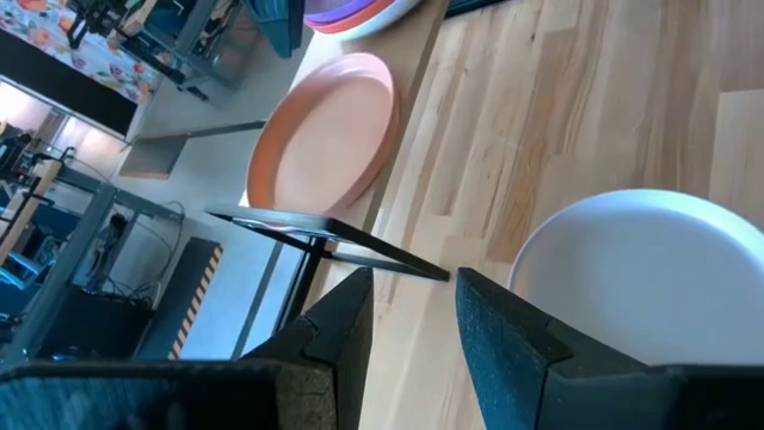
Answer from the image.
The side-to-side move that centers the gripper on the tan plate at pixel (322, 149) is 7.1 cm left.
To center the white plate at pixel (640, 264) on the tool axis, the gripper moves 19.5 cm right and 8.5 cm down.
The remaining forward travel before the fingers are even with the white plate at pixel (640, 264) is 18.1 cm.
